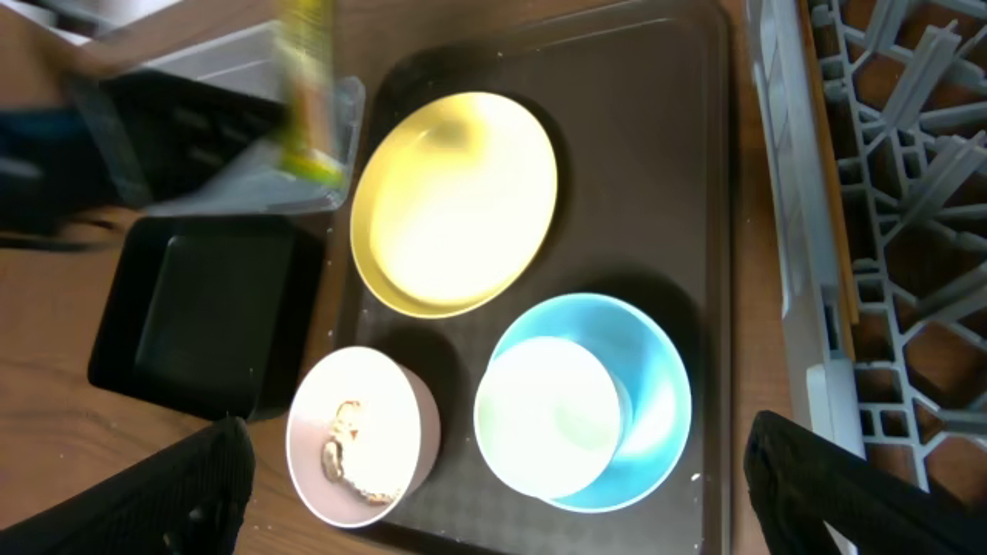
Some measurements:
In reality, the yellow plate is 185 mm wide.
A straight line from the white bowl at [358, 375] to the brown tray at [614, 70] would be 299 mm long.
From the camera's viewpoint, the farther of the yellow plate and the blue bowl at [588, 318] is the yellow plate.
